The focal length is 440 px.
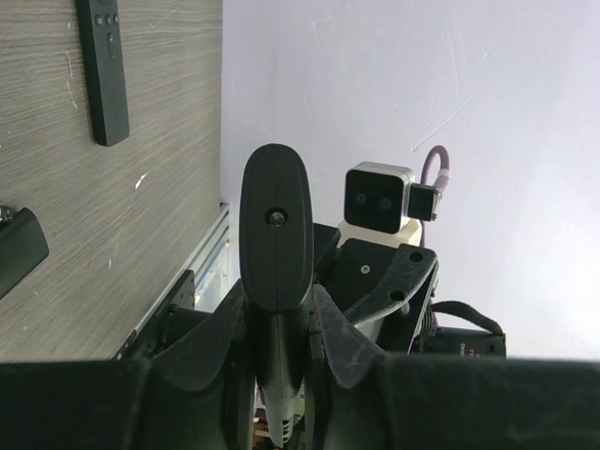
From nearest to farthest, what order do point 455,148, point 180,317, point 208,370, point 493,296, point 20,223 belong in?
point 208,370 < point 20,223 < point 180,317 < point 455,148 < point 493,296

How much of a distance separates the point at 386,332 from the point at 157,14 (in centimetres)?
36.5

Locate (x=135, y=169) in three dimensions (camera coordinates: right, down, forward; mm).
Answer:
(-157, -53, 415)

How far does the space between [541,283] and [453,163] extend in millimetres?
280

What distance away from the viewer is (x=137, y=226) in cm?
43.7

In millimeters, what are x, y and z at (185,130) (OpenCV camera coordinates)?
(-141, -116, 540)

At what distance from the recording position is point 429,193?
0.293 m

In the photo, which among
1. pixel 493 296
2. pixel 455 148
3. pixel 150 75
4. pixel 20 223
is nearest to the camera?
pixel 20 223

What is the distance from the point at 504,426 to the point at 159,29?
0.477 meters

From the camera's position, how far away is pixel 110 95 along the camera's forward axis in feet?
1.097

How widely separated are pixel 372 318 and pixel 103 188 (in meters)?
0.255

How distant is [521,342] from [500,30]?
1.819ft

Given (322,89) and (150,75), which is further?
(322,89)

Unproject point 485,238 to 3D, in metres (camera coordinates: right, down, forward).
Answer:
(0.315, 0.024, 0.761)

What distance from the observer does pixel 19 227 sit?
0.842ft

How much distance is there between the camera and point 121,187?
392 millimetres

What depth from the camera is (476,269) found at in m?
0.786

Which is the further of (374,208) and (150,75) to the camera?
(150,75)

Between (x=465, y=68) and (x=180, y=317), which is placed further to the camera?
(x=465, y=68)

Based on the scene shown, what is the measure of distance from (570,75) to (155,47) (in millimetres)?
574

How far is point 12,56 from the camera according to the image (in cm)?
24.6

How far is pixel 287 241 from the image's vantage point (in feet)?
0.280

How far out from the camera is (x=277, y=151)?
0.300 feet
